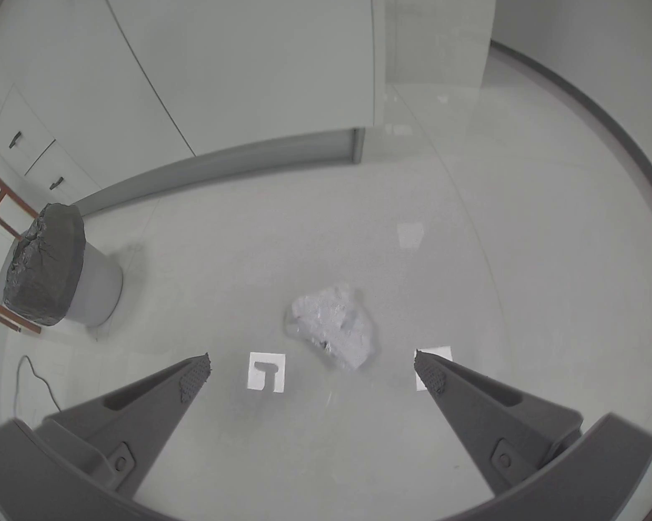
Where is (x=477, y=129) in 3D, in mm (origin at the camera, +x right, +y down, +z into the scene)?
(486, -403, 532)

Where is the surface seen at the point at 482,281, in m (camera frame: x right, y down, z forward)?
(0.267, 0.038, 0.323)

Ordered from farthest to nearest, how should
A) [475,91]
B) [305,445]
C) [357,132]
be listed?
[475,91], [357,132], [305,445]

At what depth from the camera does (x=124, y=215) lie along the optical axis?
52.9 centimetres

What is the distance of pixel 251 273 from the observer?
1.242ft

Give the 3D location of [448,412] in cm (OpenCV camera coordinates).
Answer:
(4.9, 6.0, 6.9)

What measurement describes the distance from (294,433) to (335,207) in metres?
0.398

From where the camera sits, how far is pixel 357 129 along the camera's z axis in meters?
0.401

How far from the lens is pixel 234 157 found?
1.549 ft

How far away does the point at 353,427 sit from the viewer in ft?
0.824

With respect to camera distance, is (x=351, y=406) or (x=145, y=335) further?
(x=145, y=335)

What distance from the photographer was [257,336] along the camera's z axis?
323 millimetres

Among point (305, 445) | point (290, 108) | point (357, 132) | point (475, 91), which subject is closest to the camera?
point (305, 445)

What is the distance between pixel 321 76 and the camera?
284 mm

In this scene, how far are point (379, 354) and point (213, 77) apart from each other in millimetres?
518

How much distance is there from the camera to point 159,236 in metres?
0.457

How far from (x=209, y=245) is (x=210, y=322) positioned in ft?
0.559

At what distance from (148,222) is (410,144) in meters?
0.761

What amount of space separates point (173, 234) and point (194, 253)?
0.113 m

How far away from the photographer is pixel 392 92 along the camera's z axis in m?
0.689

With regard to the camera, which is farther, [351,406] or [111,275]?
[111,275]

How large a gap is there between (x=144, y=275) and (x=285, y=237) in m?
0.359

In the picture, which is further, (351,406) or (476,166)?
(476,166)
